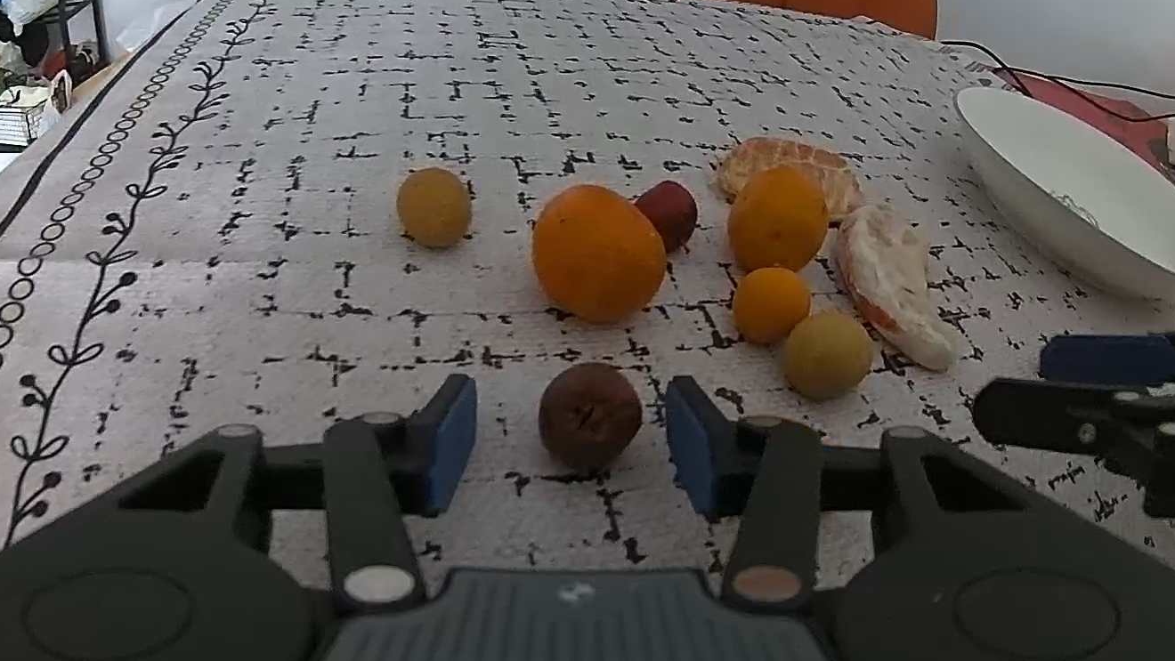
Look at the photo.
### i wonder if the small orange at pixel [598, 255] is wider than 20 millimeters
Yes.

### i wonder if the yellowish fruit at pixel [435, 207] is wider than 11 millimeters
Yes.

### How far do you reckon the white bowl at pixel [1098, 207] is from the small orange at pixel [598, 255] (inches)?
14.4 inches.

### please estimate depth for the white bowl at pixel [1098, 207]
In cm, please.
33.3 centimeters.

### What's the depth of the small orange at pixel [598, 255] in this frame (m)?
0.189 meters.

